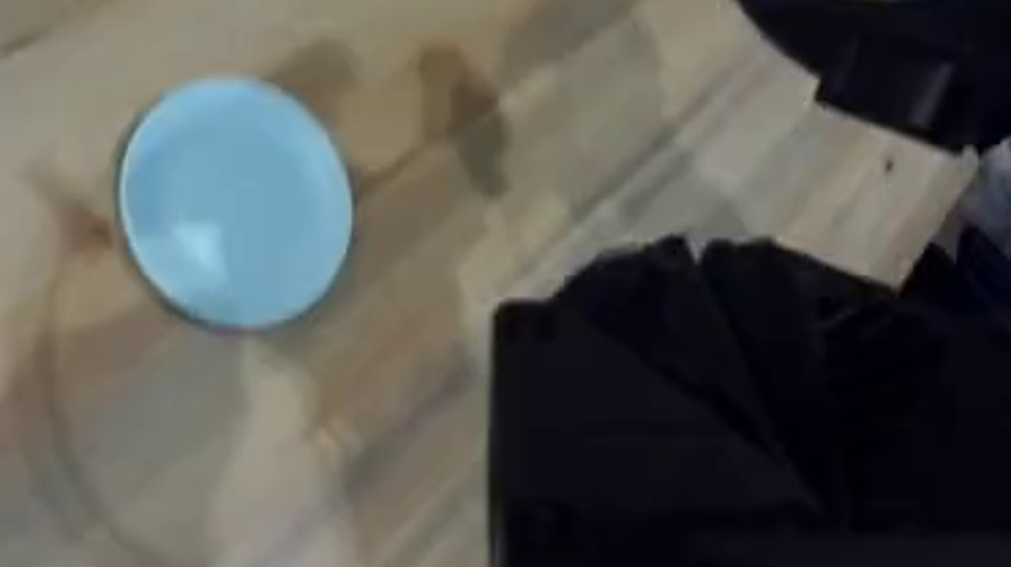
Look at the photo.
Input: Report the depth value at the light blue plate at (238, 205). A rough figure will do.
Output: Roughly 461 mm.
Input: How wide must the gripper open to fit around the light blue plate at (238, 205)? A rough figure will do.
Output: 113 mm wide.
